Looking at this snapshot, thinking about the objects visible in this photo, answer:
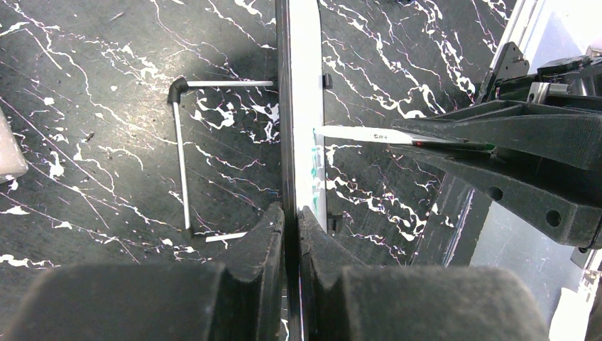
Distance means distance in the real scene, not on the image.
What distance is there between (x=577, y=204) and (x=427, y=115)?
322mm

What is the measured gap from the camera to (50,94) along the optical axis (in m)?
0.247

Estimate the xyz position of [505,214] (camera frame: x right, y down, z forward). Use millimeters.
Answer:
(368, 71, 530)

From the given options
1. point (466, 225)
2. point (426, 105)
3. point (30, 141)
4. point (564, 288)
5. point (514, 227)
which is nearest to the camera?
point (30, 141)

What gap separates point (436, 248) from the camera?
453 millimetres

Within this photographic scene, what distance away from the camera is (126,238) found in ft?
0.898

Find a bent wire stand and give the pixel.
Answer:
(181, 157)

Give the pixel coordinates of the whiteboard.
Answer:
(306, 70)

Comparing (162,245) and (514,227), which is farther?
(514,227)

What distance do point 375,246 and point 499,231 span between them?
10.79 inches

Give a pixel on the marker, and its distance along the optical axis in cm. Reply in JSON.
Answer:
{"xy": [368, 133], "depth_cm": 21.3}

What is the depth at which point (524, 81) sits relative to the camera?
0.457 metres

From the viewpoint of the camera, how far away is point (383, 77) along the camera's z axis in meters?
0.400

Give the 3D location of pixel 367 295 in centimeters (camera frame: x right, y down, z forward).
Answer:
(0.7, 1.3, 3.1)

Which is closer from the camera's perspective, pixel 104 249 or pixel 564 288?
pixel 104 249

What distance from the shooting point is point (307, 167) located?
0.150 m

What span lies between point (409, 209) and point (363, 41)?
0.232 m

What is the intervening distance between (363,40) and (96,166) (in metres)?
0.327

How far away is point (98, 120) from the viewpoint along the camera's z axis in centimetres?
26.2

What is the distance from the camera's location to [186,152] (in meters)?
0.294
